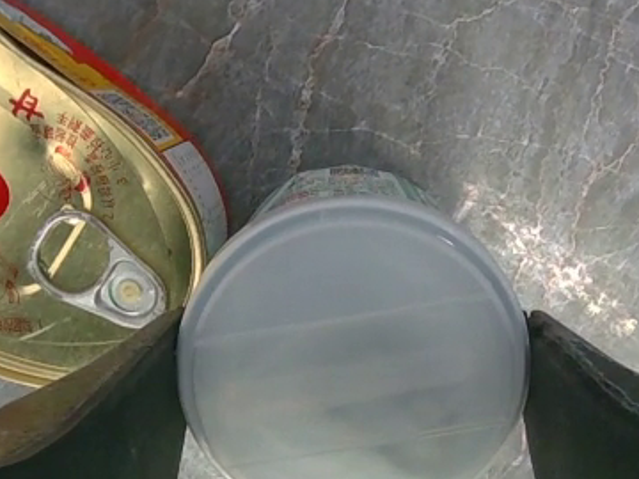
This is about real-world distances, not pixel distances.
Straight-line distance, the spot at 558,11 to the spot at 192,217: one hundred eleven millimetres.
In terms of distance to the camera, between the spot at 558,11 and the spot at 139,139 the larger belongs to the spot at 558,11.
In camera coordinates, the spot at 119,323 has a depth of one hundred sixty-two millimetres.
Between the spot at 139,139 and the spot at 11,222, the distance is thirty-seven millimetres.
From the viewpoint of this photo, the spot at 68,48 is one hundred seventy-three millimetres away.
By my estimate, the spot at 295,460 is one hundred thirty-six millimetres from the camera.
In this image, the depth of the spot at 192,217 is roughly one hundred fifty-two millimetres.
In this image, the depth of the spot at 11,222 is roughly one hundred fifty-nine millimetres.
